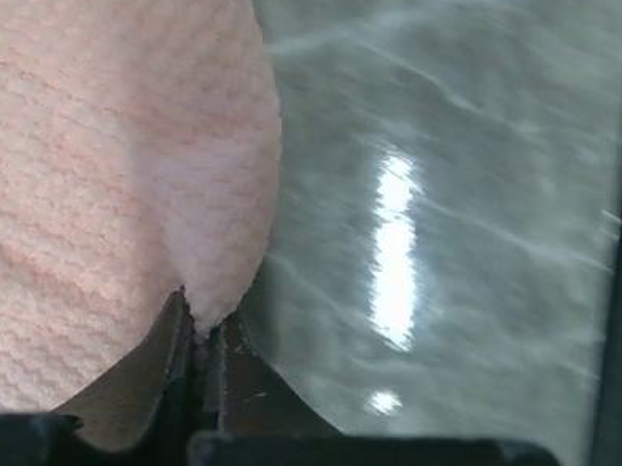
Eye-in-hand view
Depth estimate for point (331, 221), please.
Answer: Close to 15.5 centimetres.
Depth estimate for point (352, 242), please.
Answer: Close to 15.7 centimetres.
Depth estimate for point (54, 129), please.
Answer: Close to 13.8 centimetres.
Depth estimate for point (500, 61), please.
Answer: Close to 14.9 centimetres.
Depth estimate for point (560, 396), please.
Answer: Close to 17.2 centimetres.
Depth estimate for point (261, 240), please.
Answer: Close to 14.8 centimetres.
